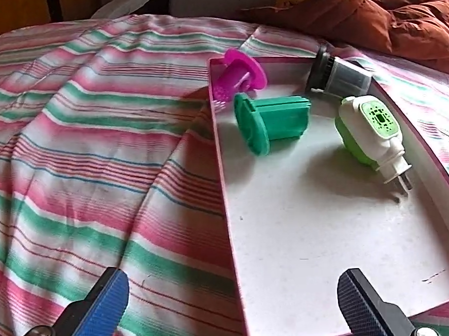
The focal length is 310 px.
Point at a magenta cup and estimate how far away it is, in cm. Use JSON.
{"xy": [238, 73], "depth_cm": 29.8}
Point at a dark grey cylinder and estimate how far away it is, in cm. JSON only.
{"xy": [336, 73], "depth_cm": 29.5}
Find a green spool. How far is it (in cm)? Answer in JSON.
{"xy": [270, 121], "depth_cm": 25.3}
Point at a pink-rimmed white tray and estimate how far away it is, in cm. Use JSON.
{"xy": [313, 235], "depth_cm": 21.0}
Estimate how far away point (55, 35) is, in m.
0.507
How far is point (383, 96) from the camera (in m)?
0.295
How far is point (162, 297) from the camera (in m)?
0.181
